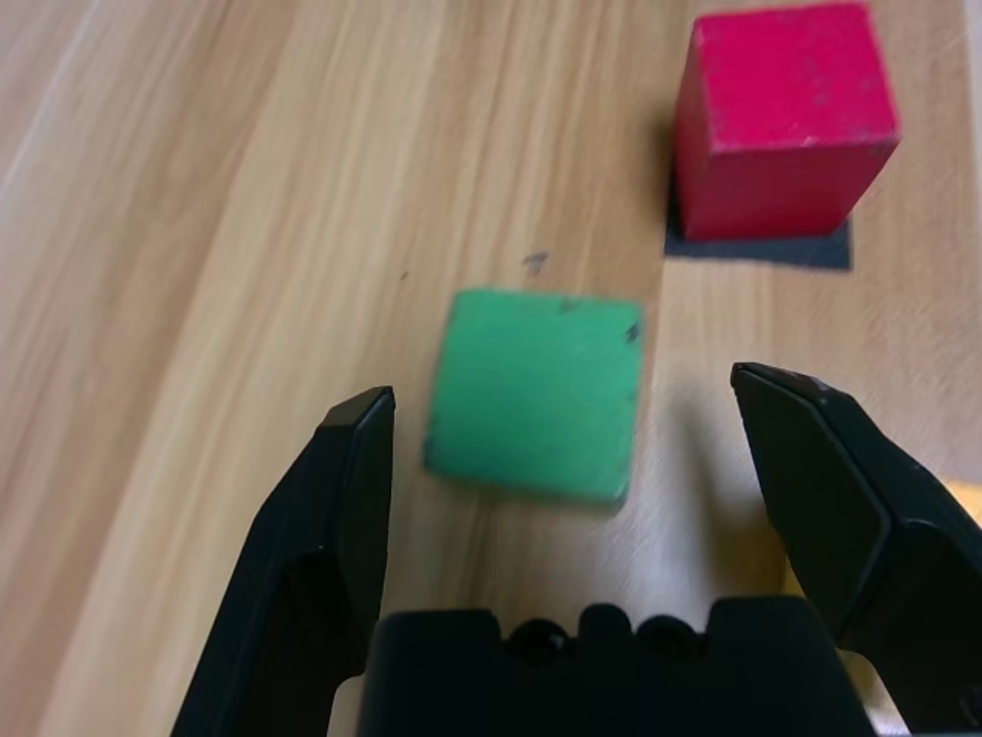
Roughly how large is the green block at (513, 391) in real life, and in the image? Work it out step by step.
Physical size: about 4.4 cm
Opposite edges: (436, 383), (636, 404)
Size in pixels = sqrt((636 - 436)^2 + (404 - 383)^2) = 201 px
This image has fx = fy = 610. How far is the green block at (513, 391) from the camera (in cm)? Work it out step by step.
Distance = focal length * physical size / size in pixels = 610 * 4.4 / 201 = 13.4 cm
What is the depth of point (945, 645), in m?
0.073
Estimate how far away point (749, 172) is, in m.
0.147
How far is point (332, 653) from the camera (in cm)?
8.5
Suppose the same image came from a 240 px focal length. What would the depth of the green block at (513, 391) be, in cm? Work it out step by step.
Distance = focal length * physical size / size in pixels = 240 * 4.4 / 201 = 5.3 cm
